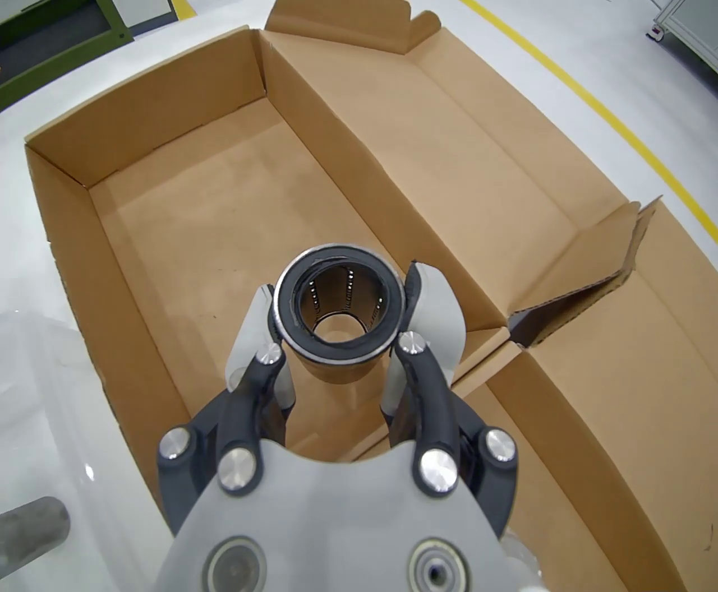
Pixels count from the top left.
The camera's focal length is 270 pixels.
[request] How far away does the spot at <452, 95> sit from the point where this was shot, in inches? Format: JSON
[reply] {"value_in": 12.4}
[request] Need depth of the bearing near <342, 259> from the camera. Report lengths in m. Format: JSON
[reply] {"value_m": 0.114}
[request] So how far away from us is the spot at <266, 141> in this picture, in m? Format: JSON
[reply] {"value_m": 0.265}
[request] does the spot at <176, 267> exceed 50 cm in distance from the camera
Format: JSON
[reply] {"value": false}
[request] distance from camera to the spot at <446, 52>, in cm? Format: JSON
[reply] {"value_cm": 32.1}
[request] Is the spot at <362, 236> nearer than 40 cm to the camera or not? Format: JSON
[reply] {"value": true}
